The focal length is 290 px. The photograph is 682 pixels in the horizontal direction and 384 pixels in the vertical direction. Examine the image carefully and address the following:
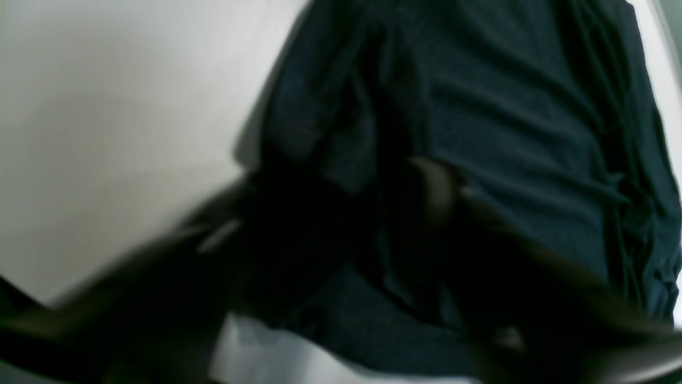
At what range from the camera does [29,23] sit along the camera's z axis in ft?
0.242

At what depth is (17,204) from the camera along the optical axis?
7.4cm

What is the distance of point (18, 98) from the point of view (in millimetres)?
73

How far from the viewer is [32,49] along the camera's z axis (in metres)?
0.075

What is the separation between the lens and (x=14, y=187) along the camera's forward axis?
74 mm

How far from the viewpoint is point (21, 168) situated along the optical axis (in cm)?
7.4
